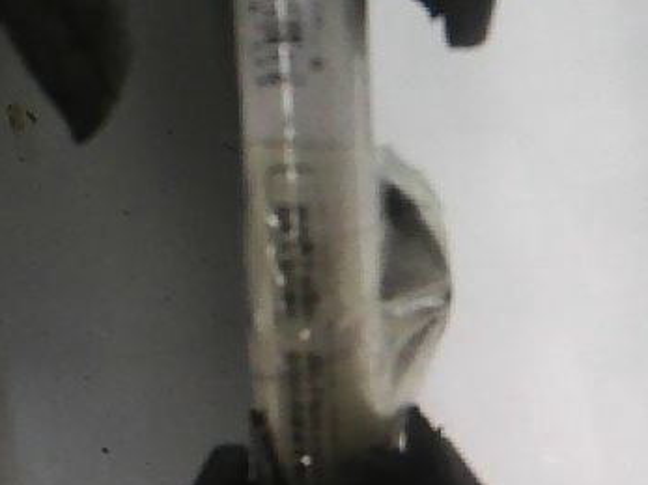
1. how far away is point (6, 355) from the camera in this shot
about 97.8 cm
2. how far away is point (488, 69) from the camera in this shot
about 34.5 cm
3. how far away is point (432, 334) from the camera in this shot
about 11.5 cm
